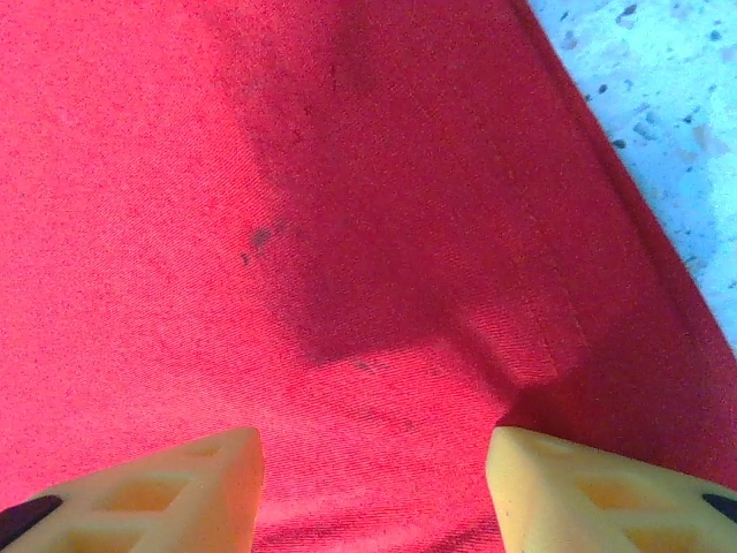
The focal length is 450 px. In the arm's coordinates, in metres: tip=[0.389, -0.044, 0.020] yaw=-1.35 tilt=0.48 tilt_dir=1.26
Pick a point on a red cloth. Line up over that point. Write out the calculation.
Red cloth: at (351, 229)
Going straight down, the gripper lands at: (382, 441)
Offset right in the picture ≈ -0.005 m
Offset up in the picture ≈ 0.045 m
Picture right, in the arm's axes = (cos(yaw), sin(yaw)) = (cos(-1.35), sin(-1.35)) = (0.219, -0.976)
Picture up, in the arm's axes = (-sin(yaw), cos(yaw)) = (0.976, 0.219)
Move = offset right × picture right + offset up × picture up = -0.005 × (0.219, -0.976) + 0.045 × (0.976, 0.219) = (0.043, 0.015) m
Goal = tip + move = (0.389, -0.044) + (0.043, 0.015) = (0.432, -0.029) m
Distance to move = √(0.043² + 0.015²) = 0.046 m
Lined up already (within 0.02 m)? 0.046 ≥ 0.02, so no
